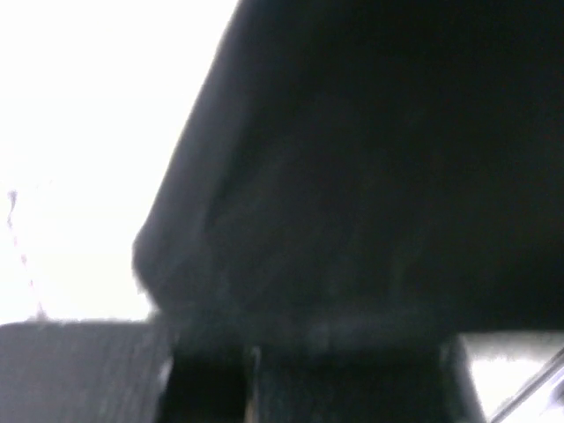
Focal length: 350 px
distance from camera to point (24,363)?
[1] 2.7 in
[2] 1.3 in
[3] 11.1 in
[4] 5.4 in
2
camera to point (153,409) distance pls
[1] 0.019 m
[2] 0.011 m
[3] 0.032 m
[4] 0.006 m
3
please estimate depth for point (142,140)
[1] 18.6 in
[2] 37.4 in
1
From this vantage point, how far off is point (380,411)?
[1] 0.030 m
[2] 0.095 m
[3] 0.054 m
1
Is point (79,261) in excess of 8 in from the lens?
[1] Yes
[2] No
1
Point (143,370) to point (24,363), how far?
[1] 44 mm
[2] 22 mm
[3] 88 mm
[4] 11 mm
4
